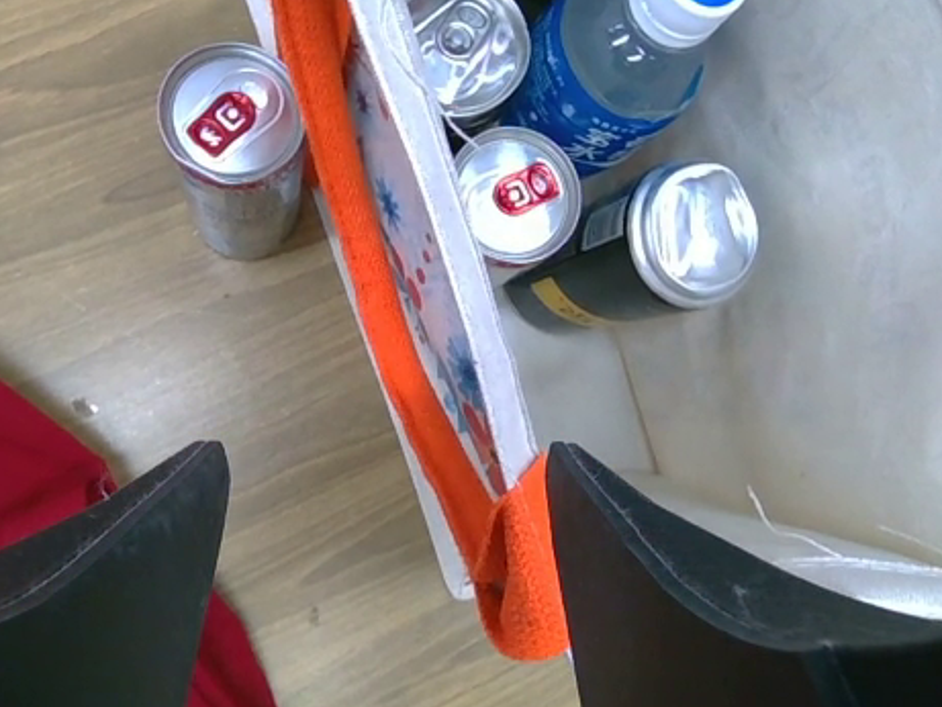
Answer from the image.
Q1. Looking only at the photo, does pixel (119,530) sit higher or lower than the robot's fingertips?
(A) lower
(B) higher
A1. A

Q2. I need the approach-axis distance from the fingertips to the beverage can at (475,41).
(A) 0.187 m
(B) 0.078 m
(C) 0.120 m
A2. A

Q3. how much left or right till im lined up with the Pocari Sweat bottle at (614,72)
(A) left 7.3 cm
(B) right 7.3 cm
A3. B

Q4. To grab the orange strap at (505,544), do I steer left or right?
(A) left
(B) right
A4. B

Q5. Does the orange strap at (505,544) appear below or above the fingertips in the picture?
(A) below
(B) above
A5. A

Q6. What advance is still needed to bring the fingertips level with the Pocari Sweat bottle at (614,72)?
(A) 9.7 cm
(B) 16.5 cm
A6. B

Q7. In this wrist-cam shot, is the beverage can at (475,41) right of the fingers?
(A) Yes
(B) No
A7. A

